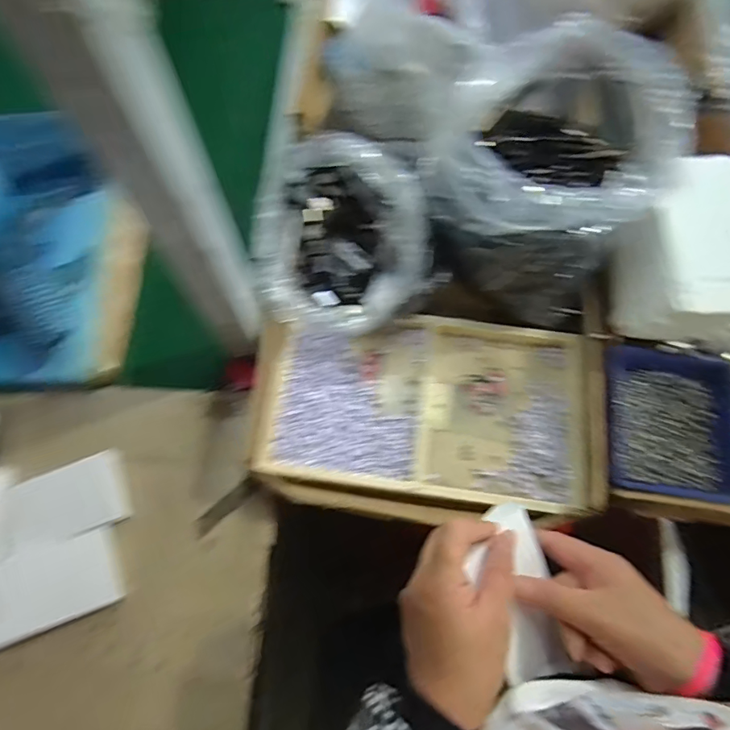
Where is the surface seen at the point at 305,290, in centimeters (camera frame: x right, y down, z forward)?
(-6.4, -8.0, 51.2)

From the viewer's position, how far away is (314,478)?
1.571 feet

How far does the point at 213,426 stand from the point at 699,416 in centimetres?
50.4

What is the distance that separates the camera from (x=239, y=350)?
0.50m

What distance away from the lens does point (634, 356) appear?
1.631ft

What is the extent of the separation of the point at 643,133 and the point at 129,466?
606mm

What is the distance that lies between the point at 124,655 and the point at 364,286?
0.43 m

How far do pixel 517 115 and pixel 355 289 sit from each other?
10.46 inches

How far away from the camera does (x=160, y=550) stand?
0.48 m

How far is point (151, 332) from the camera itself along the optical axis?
1.765ft

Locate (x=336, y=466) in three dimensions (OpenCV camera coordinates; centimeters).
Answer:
(-3.0, 10.5, 49.1)

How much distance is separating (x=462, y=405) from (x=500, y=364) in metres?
0.06

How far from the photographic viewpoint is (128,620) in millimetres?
458

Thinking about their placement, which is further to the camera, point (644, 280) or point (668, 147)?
point (644, 280)

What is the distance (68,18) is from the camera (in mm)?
769

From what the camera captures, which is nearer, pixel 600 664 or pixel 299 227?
pixel 600 664

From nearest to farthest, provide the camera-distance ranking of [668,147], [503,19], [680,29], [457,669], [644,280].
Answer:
1. [457,669]
2. [668,147]
3. [644,280]
4. [680,29]
5. [503,19]

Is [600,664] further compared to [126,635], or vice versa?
[126,635]

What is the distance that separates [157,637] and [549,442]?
44.0cm

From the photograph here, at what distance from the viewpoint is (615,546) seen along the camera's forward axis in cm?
84.8

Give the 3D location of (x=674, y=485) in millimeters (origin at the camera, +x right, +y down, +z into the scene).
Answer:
(302, 118, 470)

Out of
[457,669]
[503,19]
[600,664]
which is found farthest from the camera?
[503,19]

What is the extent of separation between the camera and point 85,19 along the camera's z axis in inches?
30.60
